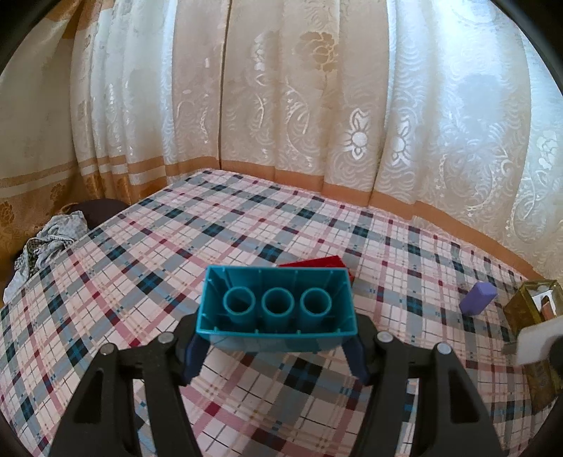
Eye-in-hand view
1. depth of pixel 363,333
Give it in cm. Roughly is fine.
Maybe 8 cm.
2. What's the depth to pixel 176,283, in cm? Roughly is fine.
About 19 cm.
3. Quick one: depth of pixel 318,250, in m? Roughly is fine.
Roughly 0.25 m.
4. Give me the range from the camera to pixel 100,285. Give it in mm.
Pixel 100,285 sits about 172 mm away.
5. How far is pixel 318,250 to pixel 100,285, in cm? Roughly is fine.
Around 25 cm.
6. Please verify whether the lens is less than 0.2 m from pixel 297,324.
yes
